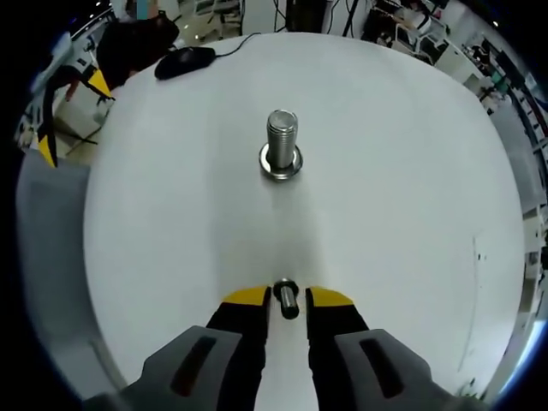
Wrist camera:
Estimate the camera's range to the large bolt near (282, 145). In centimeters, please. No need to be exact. 11 cm.
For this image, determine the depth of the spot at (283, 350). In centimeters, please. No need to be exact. 13 cm.
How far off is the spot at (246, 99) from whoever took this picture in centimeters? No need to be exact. 18 cm.
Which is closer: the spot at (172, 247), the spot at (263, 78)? The spot at (172, 247).
